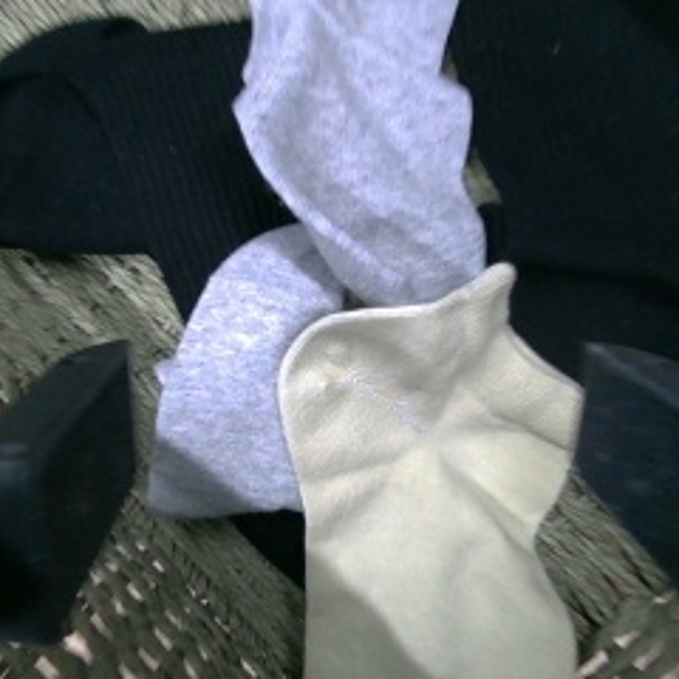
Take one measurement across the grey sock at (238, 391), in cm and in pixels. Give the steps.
True size ≈ 8.4 cm
Edge pixels: (214, 516), (270, 233)
Size in pixels = √((270 − 214)² + (516 − 233)²) = 288 px
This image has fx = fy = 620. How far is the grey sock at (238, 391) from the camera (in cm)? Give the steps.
Depth = focal length × true size ÷ size in pixels = 620 × 8.4 ÷ 288 = 18.1 cm
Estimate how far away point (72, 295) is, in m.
0.21
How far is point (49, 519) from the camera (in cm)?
6.7
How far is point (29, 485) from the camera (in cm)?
6.5
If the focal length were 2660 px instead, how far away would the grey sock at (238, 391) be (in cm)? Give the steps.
Depth = focal length × true size ÷ size in pixels = 2660 × 8.4 ÷ 288 = 77.6 cm
